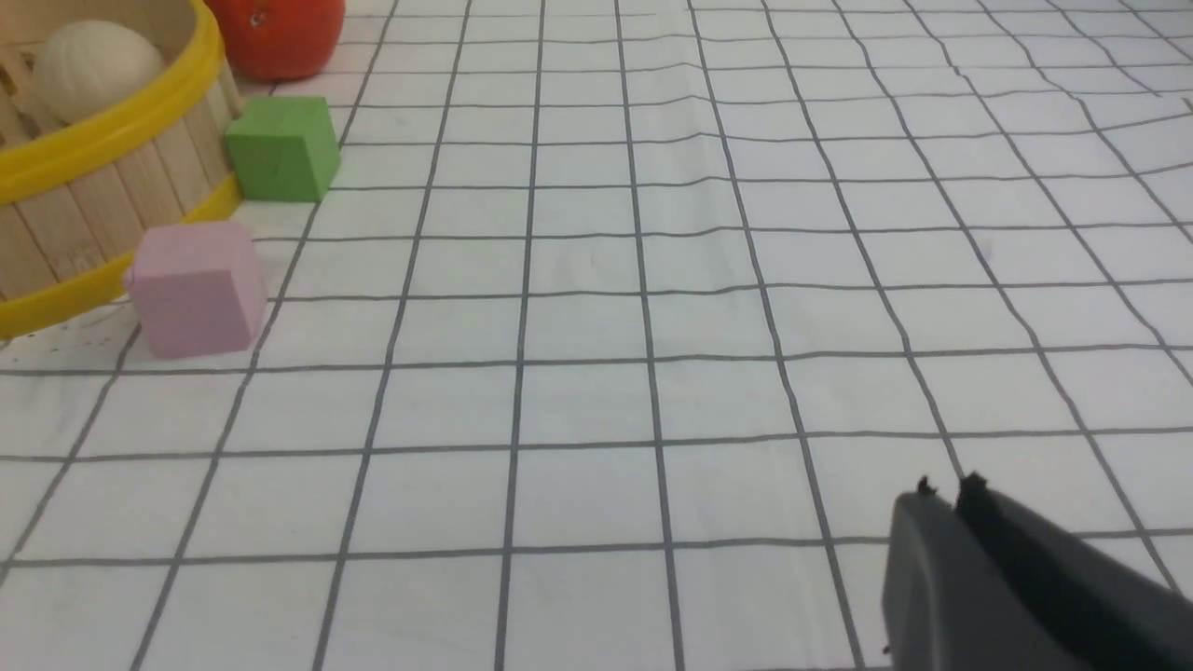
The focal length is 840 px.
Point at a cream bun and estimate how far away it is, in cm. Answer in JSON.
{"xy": [93, 67], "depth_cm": 36.7}
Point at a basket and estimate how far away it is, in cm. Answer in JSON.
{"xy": [93, 186], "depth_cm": 31.2}
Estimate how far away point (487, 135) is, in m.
0.432
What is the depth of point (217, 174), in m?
0.366
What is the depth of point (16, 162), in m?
0.290
